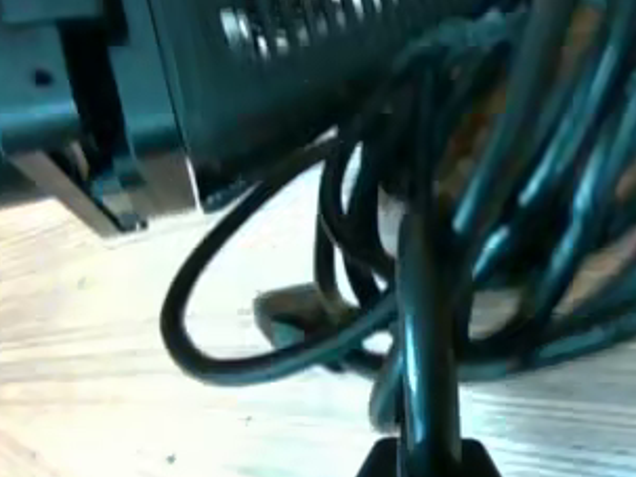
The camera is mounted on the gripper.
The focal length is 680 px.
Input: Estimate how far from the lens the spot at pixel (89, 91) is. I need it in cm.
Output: 13.4 centimeters
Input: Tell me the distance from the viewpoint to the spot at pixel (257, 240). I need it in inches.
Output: 10.8 inches
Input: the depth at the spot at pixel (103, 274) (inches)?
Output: 14.9 inches
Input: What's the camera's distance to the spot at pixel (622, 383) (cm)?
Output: 15.9 centimeters
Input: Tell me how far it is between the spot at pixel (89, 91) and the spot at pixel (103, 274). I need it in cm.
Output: 25.7 centimeters
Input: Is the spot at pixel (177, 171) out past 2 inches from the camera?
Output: yes
